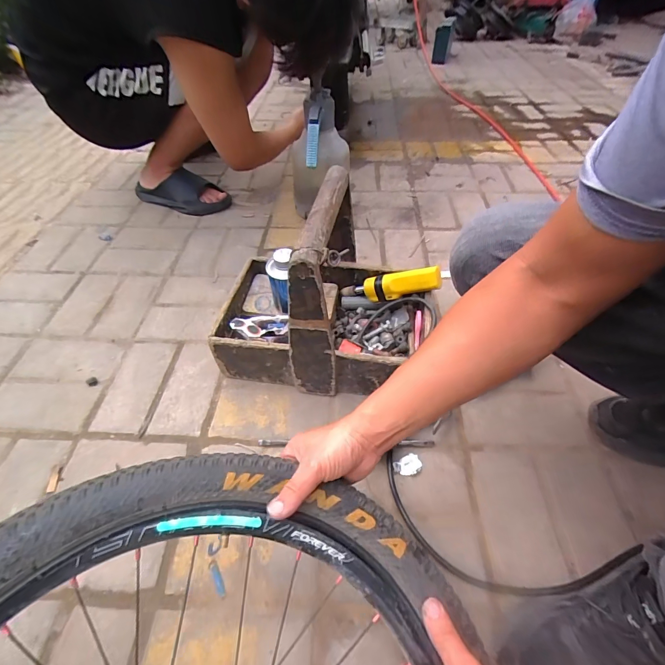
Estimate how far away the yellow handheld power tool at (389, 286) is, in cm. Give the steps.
Edges: (341, 295), (450, 273)
True size parallel to the image plane ≈ 20.1 cm
Apparent size = √((450 - 341)² + (295 - 273)²) = 111 px
Focal length ≈ 360 px
Depth = focal length · true size / apparent size = 360 · 20.1 / 111 = 65.2 cm
